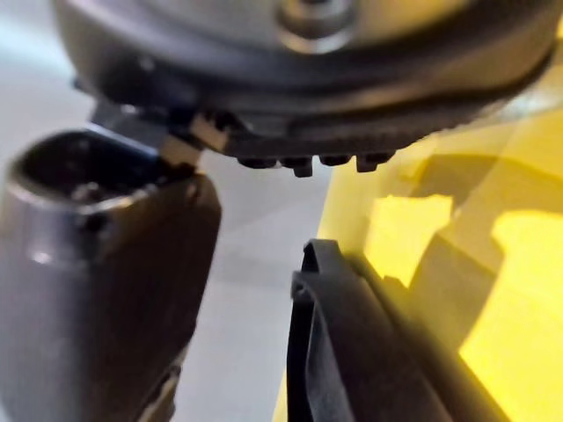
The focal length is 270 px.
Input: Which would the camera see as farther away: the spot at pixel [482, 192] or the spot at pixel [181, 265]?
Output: The farther one is the spot at pixel [482, 192].
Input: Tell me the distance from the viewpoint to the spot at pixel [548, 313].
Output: Maybe 2.4 inches.
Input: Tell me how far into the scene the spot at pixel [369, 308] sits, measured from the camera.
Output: Roughly 2.9 inches.
